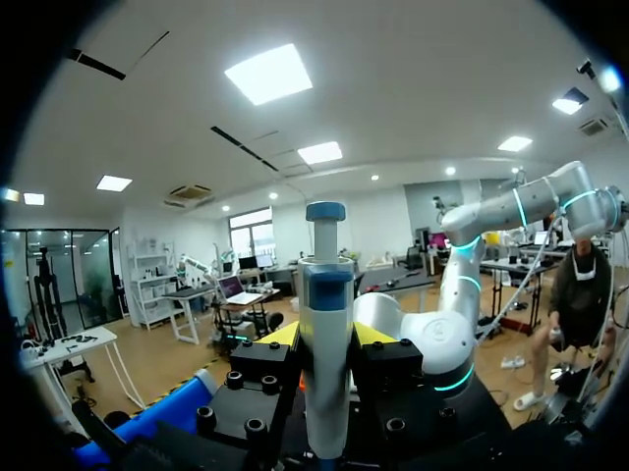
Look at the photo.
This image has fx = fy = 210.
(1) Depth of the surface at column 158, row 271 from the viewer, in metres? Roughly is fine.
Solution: I'd estimate 3.48 m.
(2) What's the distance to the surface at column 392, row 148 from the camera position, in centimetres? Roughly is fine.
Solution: Roughly 309 cm.
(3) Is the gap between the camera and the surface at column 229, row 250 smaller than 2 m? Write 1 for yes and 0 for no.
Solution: 0
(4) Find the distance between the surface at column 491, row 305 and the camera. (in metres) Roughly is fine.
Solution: Roughly 2.28 m from the viewpoint.
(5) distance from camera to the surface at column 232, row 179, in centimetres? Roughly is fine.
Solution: 341 cm.
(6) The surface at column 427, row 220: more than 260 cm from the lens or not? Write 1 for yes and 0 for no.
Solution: 1
